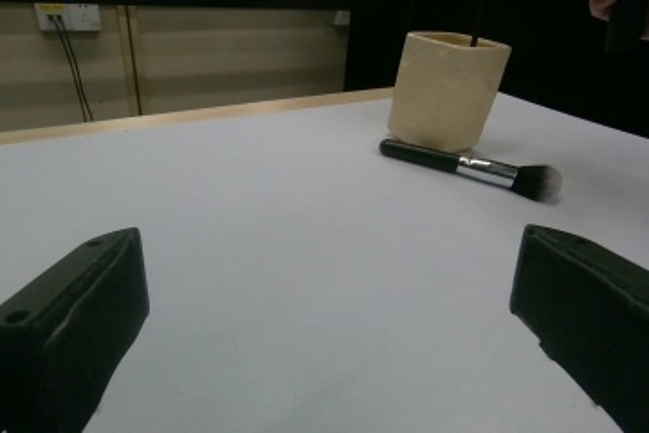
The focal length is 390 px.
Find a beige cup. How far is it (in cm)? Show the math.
Pixel: (451, 71)
Endpoints: (398, 80), (493, 101)
Span in pixels = √((493 − 398)² + (101 − 80)²) = 97 px
Actual span ≈ 9.6 cm
Distance = focal length × actual span ÷ span in pixels = 390 × 9.6 ÷ 97 = 38.6 cm
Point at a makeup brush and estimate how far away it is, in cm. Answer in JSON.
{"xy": [532, 181], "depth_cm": 34.5}
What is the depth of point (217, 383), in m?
0.18
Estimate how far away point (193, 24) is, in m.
1.42
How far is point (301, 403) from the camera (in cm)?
17.3
